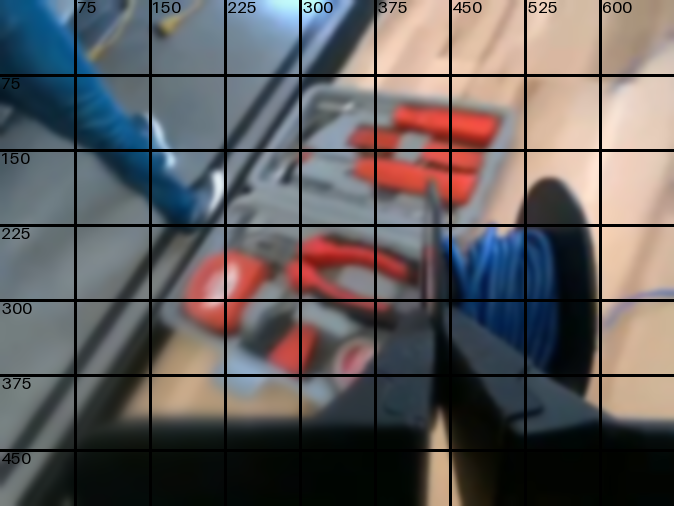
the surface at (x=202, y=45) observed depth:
2.4 m
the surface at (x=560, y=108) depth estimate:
0.4 m
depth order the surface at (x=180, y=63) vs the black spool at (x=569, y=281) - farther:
The surface at (x=180, y=63)
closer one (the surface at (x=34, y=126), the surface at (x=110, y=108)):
The surface at (x=110, y=108)
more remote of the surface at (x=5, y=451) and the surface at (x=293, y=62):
The surface at (x=293, y=62)
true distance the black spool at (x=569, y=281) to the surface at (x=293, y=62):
2.1 m
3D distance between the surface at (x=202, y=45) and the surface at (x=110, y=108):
1.3 m
